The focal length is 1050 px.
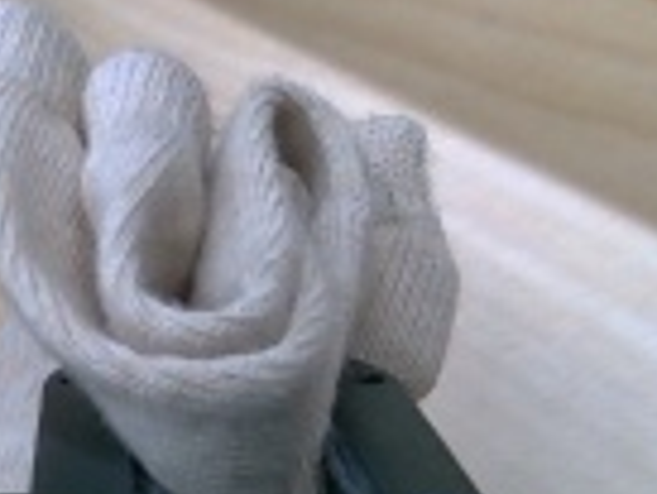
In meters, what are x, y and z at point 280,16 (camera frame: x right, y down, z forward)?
(-0.011, -0.046, 0.221)

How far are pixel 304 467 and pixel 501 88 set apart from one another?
13.1 cm

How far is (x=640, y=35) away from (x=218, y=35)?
79 millimetres

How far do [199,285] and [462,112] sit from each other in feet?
0.410

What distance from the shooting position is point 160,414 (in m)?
0.076

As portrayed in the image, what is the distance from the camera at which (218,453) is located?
0.255ft

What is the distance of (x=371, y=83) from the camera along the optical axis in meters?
0.207

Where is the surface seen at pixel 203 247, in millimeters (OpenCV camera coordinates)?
(-10, 0, 83)

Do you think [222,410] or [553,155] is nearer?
[222,410]

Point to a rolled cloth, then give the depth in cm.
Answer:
(199,366), 7.5 cm

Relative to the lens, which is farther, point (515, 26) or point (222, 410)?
point (515, 26)

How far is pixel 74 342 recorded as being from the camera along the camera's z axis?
0.246 ft

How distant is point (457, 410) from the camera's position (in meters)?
0.168

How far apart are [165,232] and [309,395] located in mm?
17

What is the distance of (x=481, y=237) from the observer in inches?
7.27

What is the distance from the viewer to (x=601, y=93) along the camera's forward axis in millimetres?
198

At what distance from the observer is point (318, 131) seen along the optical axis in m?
0.088
